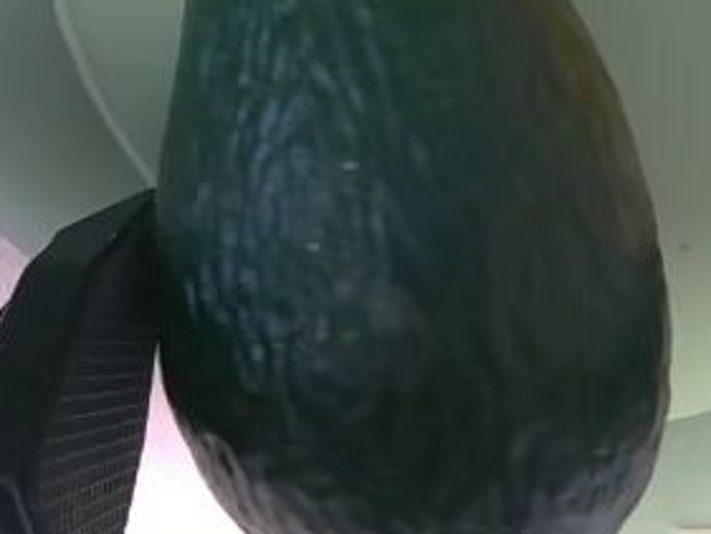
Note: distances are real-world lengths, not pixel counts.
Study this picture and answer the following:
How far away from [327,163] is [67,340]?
30mm

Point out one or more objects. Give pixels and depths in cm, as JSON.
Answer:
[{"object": "avocado", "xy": [413, 315], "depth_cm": 9.7}]

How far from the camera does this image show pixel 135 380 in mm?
111

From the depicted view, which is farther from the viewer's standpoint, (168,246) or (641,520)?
(641,520)

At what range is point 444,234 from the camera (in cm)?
9.7

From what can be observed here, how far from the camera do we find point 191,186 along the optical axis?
10.8 cm

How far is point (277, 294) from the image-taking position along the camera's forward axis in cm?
10.1

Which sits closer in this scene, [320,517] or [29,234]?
[320,517]

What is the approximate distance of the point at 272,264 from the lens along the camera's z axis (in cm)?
10.1

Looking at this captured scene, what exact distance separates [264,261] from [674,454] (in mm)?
101

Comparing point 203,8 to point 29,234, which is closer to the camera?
point 203,8

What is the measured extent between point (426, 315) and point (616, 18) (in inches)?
2.71

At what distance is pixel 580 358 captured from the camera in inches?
3.94

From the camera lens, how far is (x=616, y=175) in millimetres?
106

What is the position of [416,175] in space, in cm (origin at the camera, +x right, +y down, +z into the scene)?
(0.6, -0.9, 9.7)

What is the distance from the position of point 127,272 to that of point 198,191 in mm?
11

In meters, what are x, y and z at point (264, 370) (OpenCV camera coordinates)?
(-0.009, 0.010, 0.102)

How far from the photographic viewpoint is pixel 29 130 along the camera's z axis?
0.144 meters
